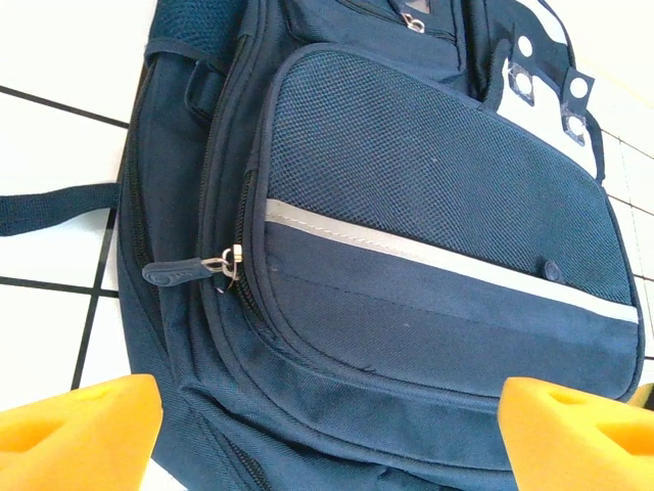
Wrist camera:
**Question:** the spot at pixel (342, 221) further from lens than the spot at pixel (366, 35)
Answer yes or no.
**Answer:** No.

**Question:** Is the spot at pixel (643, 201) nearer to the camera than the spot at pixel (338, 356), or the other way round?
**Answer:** The spot at pixel (338, 356).

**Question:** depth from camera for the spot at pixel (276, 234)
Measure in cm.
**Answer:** 16.2cm.

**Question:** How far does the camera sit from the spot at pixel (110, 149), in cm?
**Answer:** 23.2cm.

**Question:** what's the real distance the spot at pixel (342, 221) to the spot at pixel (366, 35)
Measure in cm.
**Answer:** 12.8cm.

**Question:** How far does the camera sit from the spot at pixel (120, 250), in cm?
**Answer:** 21.2cm.

